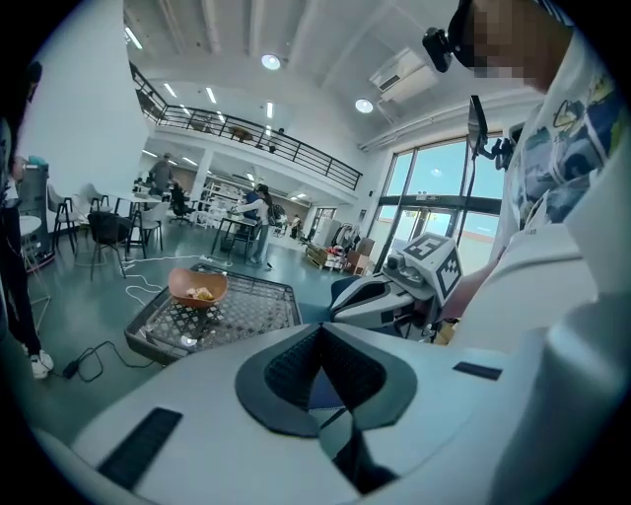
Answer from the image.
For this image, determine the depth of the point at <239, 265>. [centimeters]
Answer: Approximately 241 cm
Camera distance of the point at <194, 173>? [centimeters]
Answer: Approximately 384 cm
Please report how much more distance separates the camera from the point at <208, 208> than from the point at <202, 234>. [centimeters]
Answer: Approximately 76 cm
